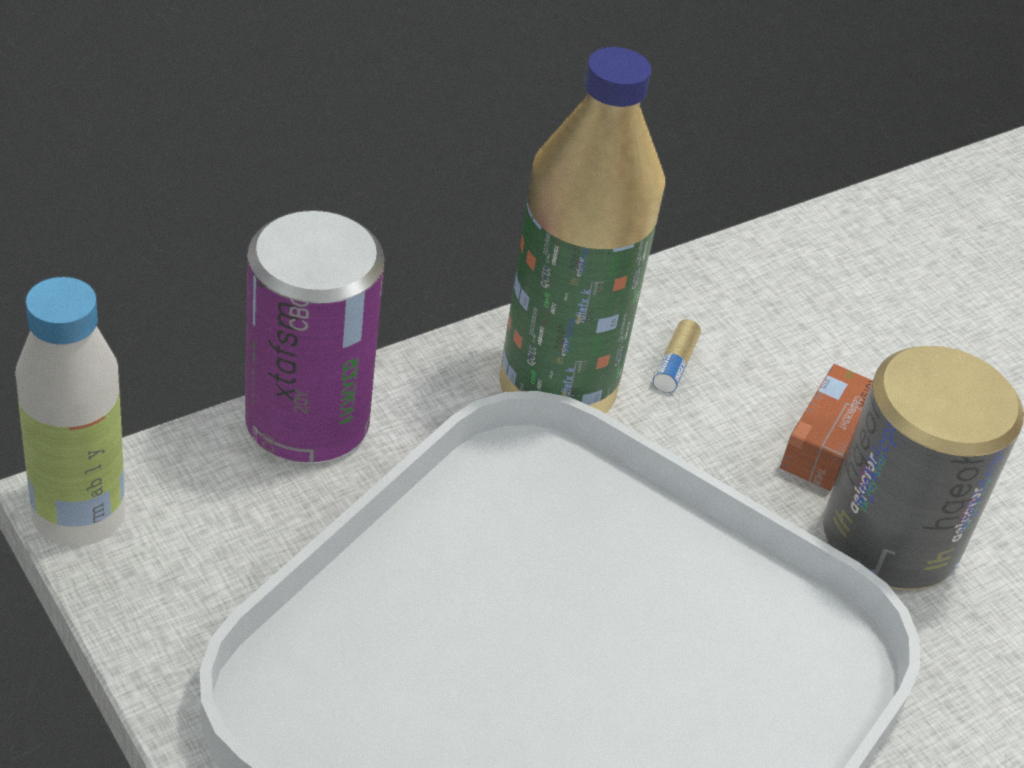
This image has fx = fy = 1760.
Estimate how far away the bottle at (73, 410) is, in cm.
78.2
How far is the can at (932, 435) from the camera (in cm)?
89.1
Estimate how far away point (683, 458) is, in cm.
95.4
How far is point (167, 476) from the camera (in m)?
0.902
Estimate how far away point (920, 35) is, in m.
3.062
